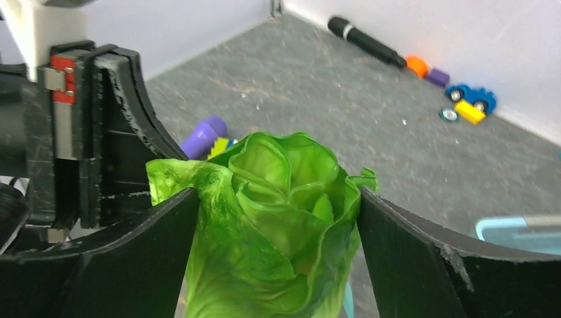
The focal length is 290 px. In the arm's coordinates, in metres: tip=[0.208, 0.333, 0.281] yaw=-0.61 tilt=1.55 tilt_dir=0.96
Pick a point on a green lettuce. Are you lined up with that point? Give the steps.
Green lettuce: pixel (277, 241)
Where the gripper would land if it went straight down: (276, 192)
Error right in the image ≈ 0.001 m
Error up in the image ≈ -0.029 m
Image right, in the arm's axes = (cos(yaw), sin(yaw)) = (cos(-0.61), sin(-0.61)) = (0.820, -0.573)
Image up, in the arm's axes = (-sin(yaw), cos(yaw)) = (0.573, 0.820)
Move = error right × image right + error up × image up = 0.001 × (0.820, -0.573) + (-0.029) × (0.573, 0.820) = (-0.016, -0.024) m
Target = tip + move = (0.208, 0.333) + (-0.016, -0.024) = (0.192, 0.309) m
Distance to move = √((-0.016)² + (-0.024)²) = 0.029 m
Lined up (within 0.02 m)? 0.029 ≥ 0.02, so no
